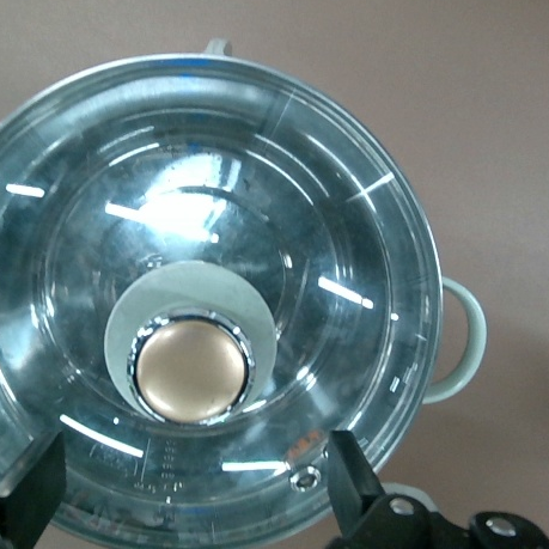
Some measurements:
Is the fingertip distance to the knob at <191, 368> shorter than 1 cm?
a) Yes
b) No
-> b) No
